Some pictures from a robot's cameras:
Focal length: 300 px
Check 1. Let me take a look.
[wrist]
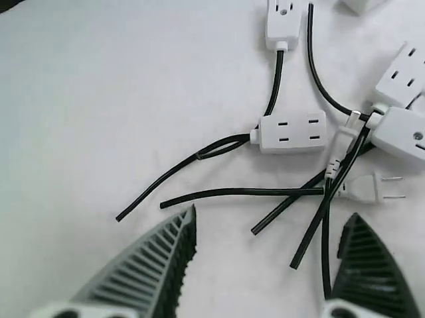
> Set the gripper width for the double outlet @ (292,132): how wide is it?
2.7 cm.
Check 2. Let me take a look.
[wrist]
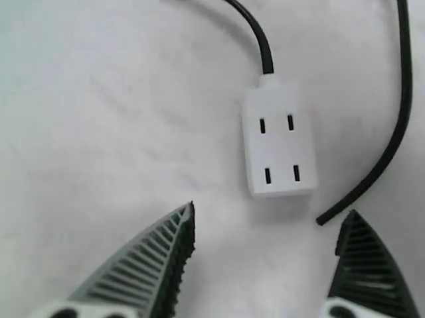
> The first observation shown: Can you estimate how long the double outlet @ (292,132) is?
5.2 cm.
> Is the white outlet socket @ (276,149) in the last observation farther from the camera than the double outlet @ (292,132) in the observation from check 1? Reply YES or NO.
NO.
